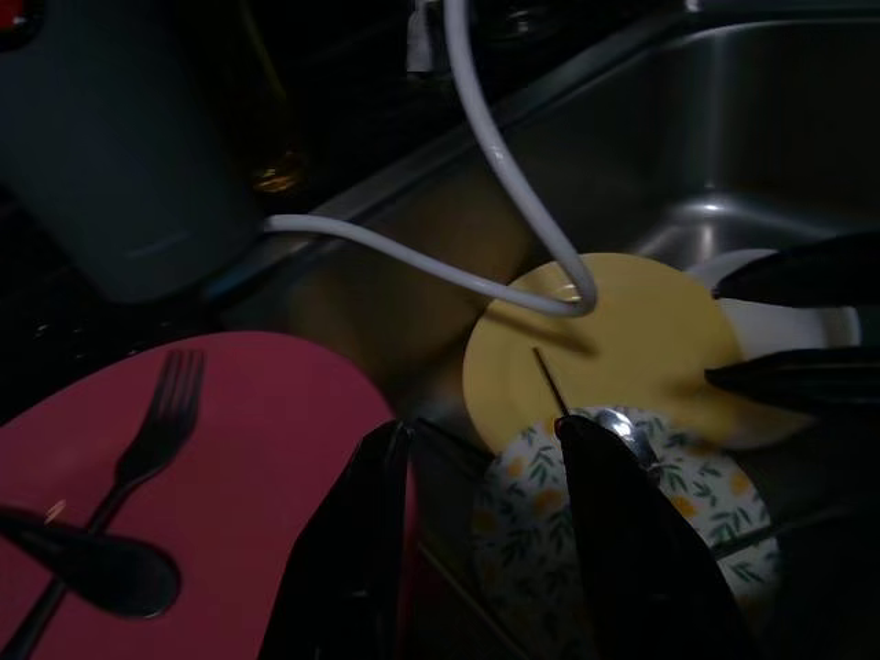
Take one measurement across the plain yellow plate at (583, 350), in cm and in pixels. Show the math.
Actual size ≈ 20.2 cm
Edges: (465, 355), (736, 345)
Size in the image = √((736 - 465)² + (355 - 345)²) = 271 px
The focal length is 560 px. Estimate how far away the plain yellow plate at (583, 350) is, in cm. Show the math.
Depth = focal length · actual size / size in the image = 560 · 20.2 / 271 = 41.7 cm
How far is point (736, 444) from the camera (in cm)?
36.9
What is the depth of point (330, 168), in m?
0.391
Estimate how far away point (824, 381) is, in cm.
16.3
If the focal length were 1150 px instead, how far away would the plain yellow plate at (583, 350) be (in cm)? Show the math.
Depth = focal length · actual size / size in the image = 1150 · 20.2 / 271 = 85.7 cm
